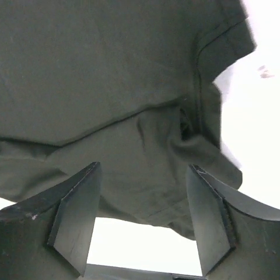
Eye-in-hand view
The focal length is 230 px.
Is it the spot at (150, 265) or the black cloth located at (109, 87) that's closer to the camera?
the black cloth located at (109, 87)

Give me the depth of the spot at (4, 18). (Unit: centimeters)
17 centimeters

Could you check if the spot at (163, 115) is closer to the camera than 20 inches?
yes

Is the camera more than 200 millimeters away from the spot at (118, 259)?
yes

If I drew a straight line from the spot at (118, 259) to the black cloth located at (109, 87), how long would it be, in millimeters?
336 millimeters

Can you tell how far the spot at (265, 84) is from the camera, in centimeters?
15 centimeters

